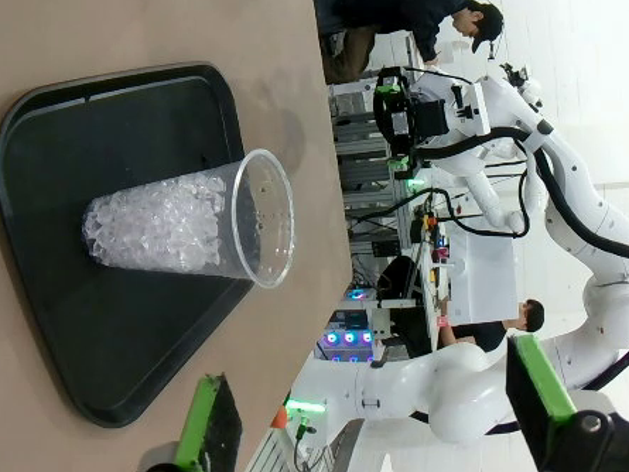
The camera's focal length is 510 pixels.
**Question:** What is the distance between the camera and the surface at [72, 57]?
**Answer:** 35.8 cm

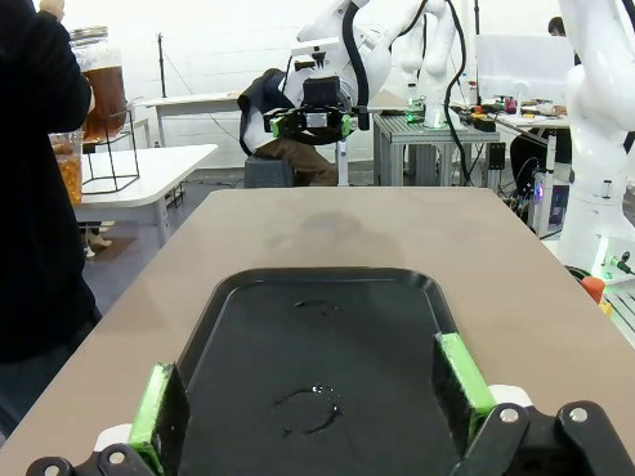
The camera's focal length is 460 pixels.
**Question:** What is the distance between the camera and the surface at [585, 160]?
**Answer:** 74.1 cm

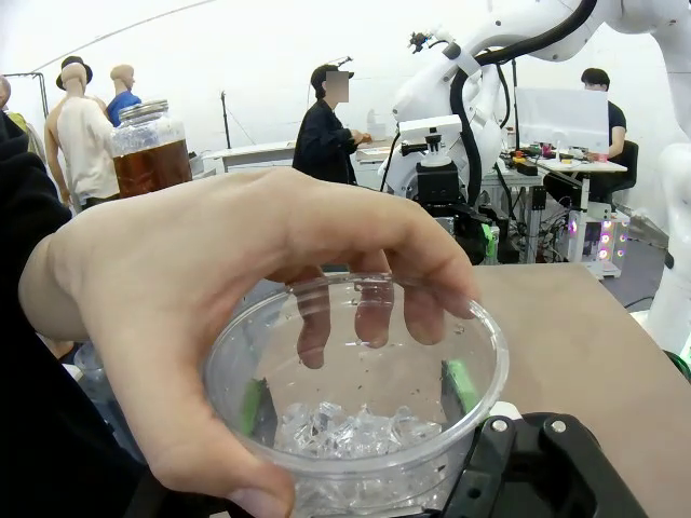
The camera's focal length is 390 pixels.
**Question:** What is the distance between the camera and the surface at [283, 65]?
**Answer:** 334.9 cm

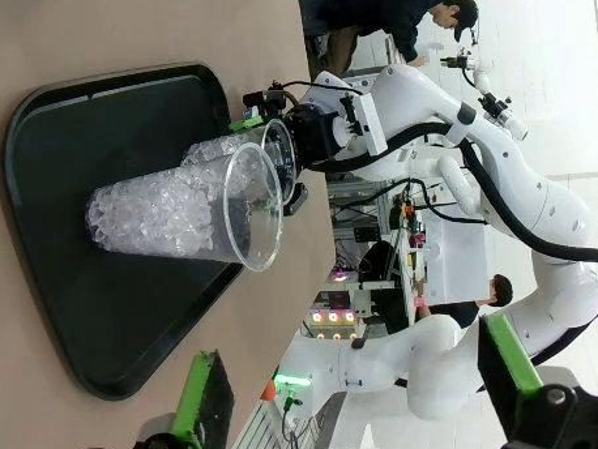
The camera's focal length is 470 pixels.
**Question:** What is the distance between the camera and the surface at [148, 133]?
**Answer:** 45.6 cm

